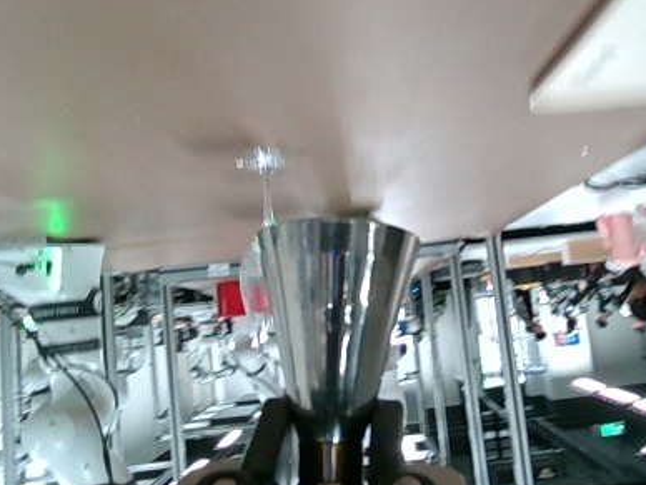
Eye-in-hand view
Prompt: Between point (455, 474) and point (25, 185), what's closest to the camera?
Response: Looks like point (455, 474).

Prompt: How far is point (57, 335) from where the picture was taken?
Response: Close to 1.239 m.

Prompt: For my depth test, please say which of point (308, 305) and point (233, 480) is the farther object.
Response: Point (308, 305), I'd say.

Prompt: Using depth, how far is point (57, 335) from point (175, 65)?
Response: I'd say 0.908 m.

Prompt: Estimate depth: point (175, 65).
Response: Looks like 0.473 m.

